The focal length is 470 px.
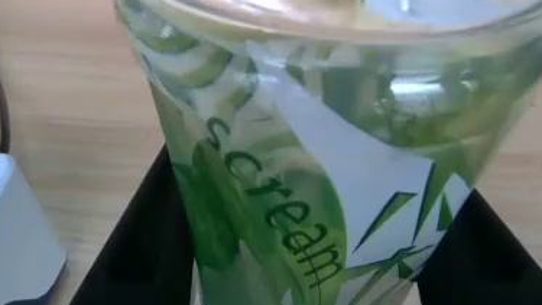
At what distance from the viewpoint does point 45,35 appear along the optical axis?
0.357 metres

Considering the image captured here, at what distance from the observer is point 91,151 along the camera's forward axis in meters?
0.269

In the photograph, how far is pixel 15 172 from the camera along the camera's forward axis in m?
0.168

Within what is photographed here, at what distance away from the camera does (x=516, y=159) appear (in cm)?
26.8

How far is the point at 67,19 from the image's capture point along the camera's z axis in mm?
373

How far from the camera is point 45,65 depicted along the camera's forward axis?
327 mm

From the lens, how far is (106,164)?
26.1 centimetres

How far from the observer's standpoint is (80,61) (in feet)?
1.090

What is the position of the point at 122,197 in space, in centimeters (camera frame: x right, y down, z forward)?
(-7.7, 2.3, 24.4)

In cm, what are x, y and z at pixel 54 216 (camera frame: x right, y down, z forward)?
(-10.9, 3.2, 23.6)

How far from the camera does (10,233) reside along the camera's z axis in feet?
0.539

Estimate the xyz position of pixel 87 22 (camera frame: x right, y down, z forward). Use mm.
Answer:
(-145, -103, 372)
